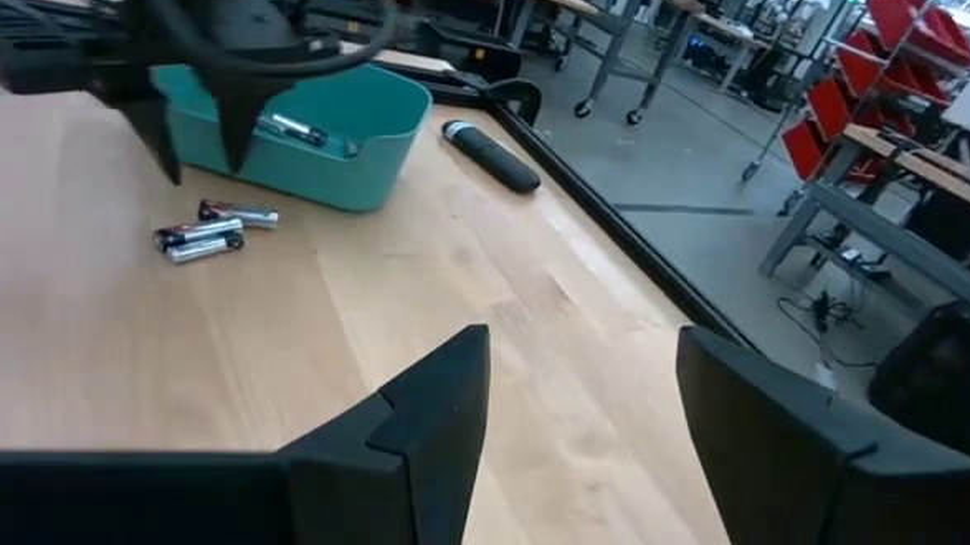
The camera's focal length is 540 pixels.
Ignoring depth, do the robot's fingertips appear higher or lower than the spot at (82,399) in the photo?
higher

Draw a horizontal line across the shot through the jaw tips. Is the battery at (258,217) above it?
yes

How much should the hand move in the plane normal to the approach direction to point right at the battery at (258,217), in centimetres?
left: 20.3 cm; down: 5.4 cm

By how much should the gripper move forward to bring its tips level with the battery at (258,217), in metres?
~0.262 m

